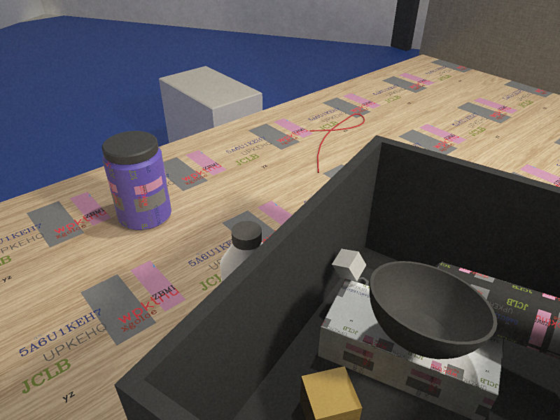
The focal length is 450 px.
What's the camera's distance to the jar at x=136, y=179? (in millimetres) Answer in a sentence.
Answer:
The camera's distance to the jar at x=136, y=179 comes out to 608 mm.
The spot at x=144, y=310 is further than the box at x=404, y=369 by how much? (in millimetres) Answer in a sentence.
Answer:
Seen from the camera, the spot at x=144, y=310 lies further off than the box at x=404, y=369 by about 108 mm.
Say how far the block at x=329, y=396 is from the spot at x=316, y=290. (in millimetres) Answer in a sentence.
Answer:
The distance of the block at x=329, y=396 from the spot at x=316, y=290 is about 132 mm.
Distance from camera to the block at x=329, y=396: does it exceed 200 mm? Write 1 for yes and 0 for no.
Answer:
1
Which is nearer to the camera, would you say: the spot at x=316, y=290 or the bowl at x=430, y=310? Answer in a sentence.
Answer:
Of the spot at x=316, y=290 and the bowl at x=430, y=310, the one in front from the camera's view is the bowl at x=430, y=310.
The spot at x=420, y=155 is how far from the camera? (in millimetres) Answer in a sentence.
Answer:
The spot at x=420, y=155 appears at a camera distance of 513 mm.
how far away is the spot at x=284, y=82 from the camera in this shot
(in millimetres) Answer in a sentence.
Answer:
The camera sees the spot at x=284, y=82 at a depth of 2795 mm.
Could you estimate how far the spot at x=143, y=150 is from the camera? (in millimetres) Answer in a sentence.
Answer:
The distance from the camera to the spot at x=143, y=150 is 599 mm.
